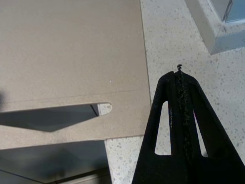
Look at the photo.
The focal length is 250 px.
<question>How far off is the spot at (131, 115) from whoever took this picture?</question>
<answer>30.7 cm</answer>
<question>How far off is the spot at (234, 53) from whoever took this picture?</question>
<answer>34.9 cm</answer>
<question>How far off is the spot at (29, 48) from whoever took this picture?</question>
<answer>39.0 cm</answer>
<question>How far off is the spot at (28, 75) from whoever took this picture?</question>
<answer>36.5 cm</answer>
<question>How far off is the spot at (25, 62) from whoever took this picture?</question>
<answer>37.7 cm</answer>
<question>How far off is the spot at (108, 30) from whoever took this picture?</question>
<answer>38.8 cm</answer>
